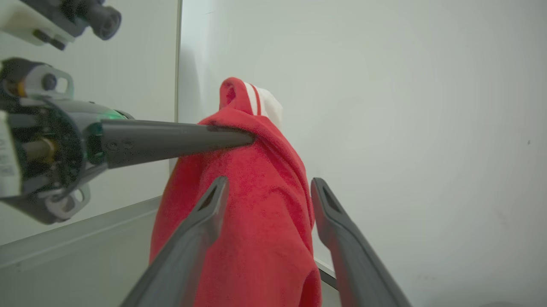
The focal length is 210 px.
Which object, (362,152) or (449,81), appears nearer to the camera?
(449,81)

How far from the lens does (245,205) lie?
0.428ft

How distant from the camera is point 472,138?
1.422 ft

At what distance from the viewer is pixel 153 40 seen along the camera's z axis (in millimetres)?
600

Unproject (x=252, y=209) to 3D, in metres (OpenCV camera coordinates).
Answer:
(-0.012, 0.025, 0.130)

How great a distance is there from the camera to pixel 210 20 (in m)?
0.834

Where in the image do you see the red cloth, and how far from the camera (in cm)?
(257, 221), 12.6 cm

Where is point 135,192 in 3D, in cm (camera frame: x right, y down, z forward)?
(-52.2, 8.4, 79.2)

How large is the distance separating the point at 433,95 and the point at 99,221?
0.980m

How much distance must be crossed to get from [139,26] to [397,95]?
72.7 centimetres

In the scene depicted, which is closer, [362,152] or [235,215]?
[235,215]

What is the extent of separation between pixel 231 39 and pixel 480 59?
74.5 cm

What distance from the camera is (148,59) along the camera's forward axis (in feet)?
1.992

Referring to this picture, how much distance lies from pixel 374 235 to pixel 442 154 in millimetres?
282

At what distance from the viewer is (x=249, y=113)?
0.153 meters

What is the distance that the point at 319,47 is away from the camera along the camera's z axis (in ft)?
1.953

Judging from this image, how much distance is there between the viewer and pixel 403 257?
57.3 cm

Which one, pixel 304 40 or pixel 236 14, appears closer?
pixel 304 40
